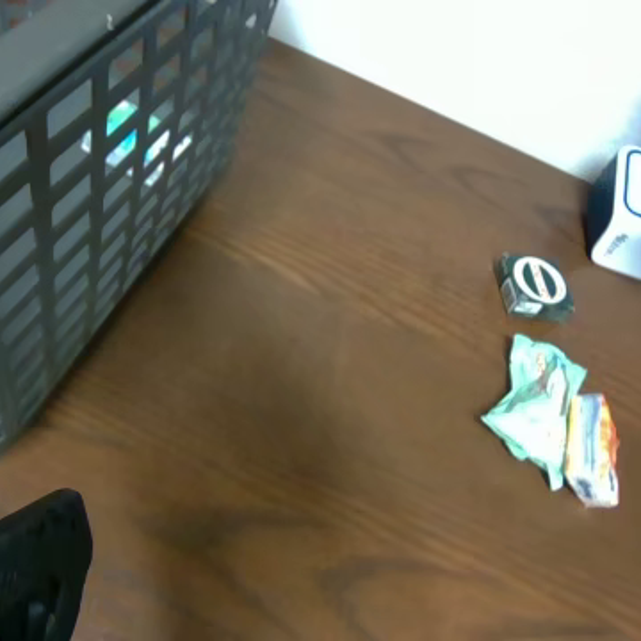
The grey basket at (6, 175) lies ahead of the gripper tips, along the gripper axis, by 4.6 in.
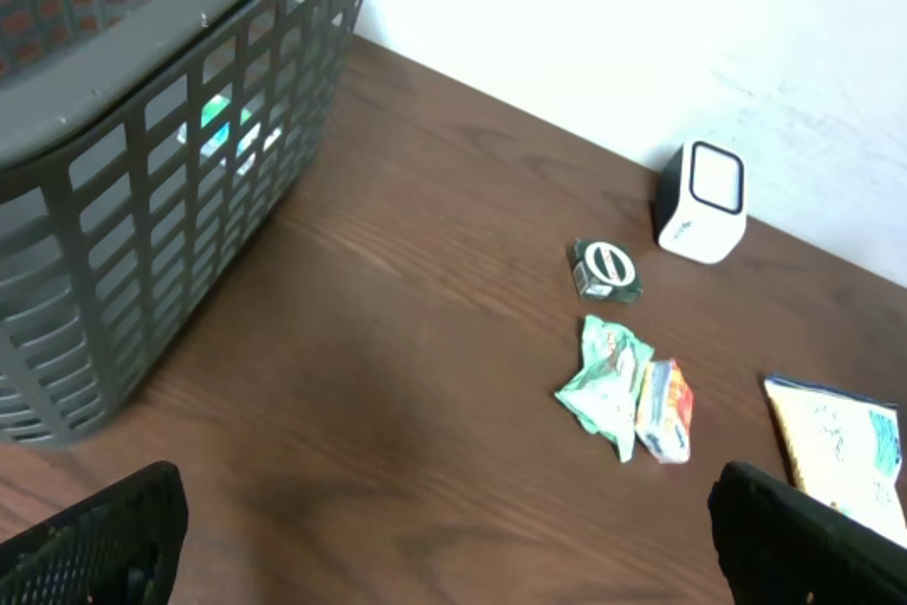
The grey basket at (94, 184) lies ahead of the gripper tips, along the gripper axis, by 4.1 in.
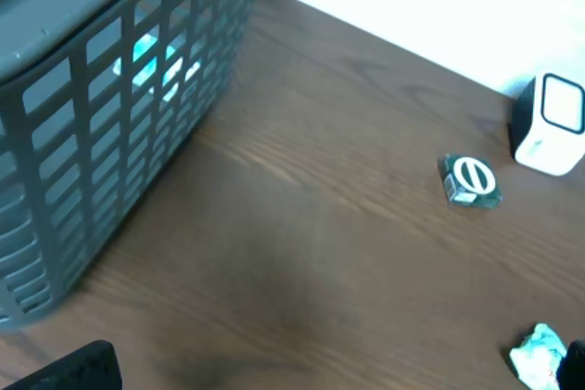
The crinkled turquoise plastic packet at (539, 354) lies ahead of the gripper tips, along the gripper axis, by 10.4 in.
